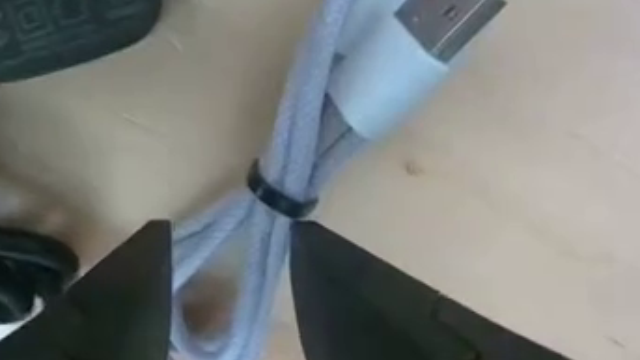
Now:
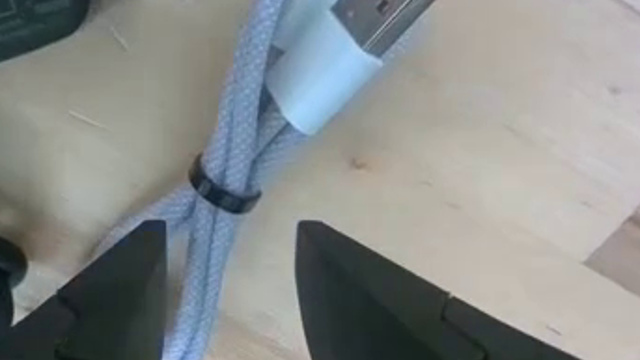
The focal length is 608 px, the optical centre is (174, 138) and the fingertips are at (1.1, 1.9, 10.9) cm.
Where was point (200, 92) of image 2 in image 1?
[258, 96]
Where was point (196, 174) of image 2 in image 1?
[254, 178]
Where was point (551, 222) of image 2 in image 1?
[614, 231]
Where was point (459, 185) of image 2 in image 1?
[518, 192]
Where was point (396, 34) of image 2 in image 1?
[464, 39]
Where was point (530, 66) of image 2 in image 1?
[597, 71]
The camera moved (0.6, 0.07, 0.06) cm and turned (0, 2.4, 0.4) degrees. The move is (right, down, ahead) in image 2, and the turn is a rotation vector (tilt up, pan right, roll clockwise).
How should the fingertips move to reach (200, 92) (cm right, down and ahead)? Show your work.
Same point in image 1: (258, 96)
Lens distortion: small
With the camera's turn undone = (258, 96) rotated by (0, -2.4, -0.4) degrees = (232, 96)
Disparity in x = 232 − 200 = 32 px
Pixels from centre = 232 − 174 = 58 px
Depth = (focal length × move right − pixels from centre × move ahead) / disparity = (608 × 0.6 − 58 × 0.06) / 32 = (364.8 − 3.48) / 32 = 361.32 / 32 = 11.3 cm
Right of the camera = (x − centre x) × depth / focal length = (200 − 174) × 11.3 / 608 = 0.5 cm
Down from the camera = (y − centre y) × depth / focal length = (92 − 138) × 11.3 / 608 = -0.9 cm
From the fingertips = (right, down, depth) − fingertips = (0.5, -0.9, 11.3) − (1.1, 1.9, 10.9) = (-0.6, -2.8, 0.4) cm
Between the fingers? no
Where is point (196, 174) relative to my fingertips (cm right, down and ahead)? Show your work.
Same point in image 1: (254, 178)
Lens distortion: small
With the camera's turn undone = (254, 178) rotated by (0, -2.4, -0.4) degrees = (228, 177)
Disparity in x = 228 − 196 = 32 px
Pixels from centre = 228 − 174 = 54 px
Depth = (focal length × move right − pixels from centre × move ahead) / disparity = (608 × 0.6 − 54 × 0.06) / 32 = (364.8 − 3.24) / 32 = 361.56 / 32 = 11.3 cm
Right of the camera = (x − centre x) × depth / focal length = (196 − 174) × 11.3 / 608 = 0.4 cm
Down from the camera = (y − centre y) × depth / focal length = (174 − 138) × 11.3 / 608 = 0.7 cm
From the fingertips = (right, down, depth) − fingertips = (0.4, 0.7, 11.3) − (1.1, 1.9, 10.9) = (-0.7, -1.2, 0.4) cm
Between the fingers? maybe
